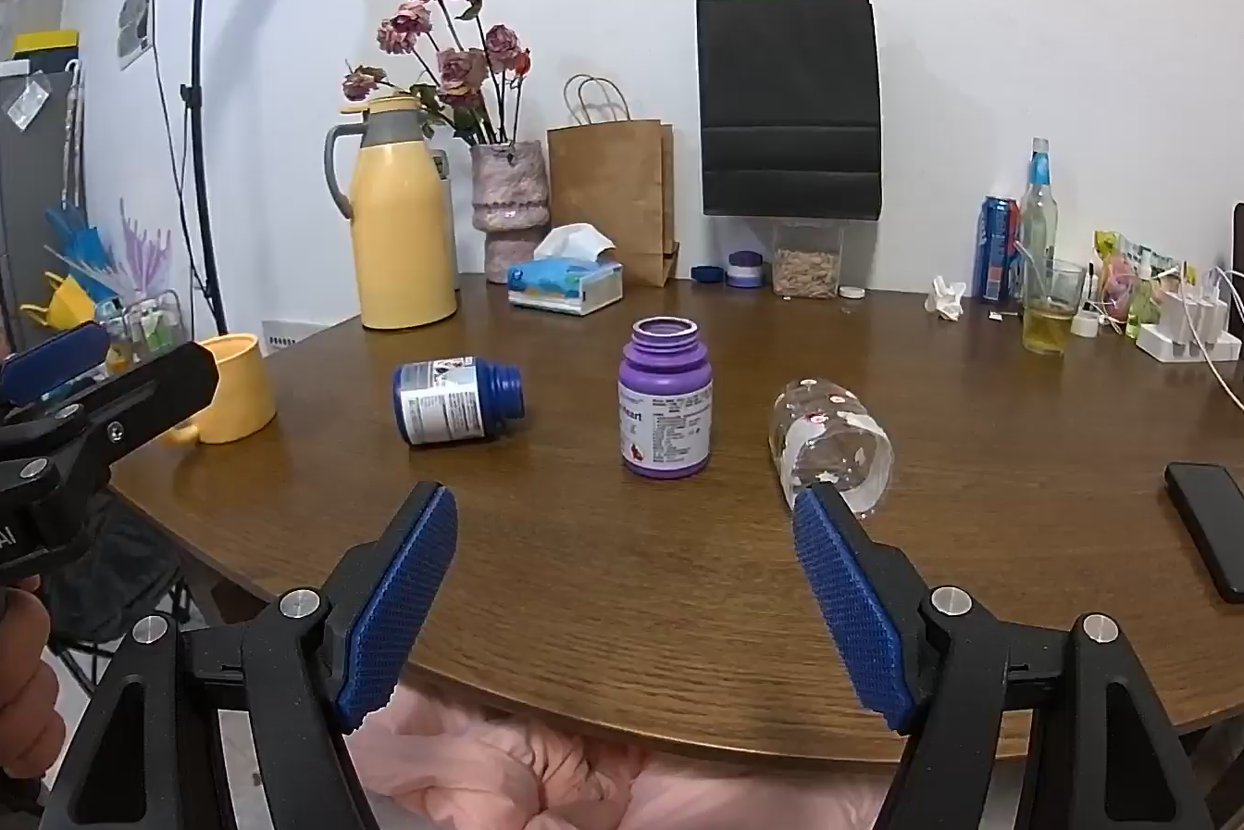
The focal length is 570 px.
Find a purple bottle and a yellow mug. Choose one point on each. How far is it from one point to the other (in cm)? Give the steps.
Purple bottle: pixel (667, 369), depth ≈ 35.5 cm
Yellow mug: pixel (241, 410), depth ≈ 42.5 cm
Difference in the image plane ≈ 37.6 cm
Depth difference = 42.5 − 35.5 = 7.0 cm
Straight-line distance = √(difference in the image plane² + depth difference²) = √(37.6² + 7.0²) = 38.2 cm
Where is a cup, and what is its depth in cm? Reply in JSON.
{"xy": [1052, 294], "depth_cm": 54.6}
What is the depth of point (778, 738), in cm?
18.1
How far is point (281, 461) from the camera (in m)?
0.40
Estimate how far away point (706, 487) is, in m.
0.37
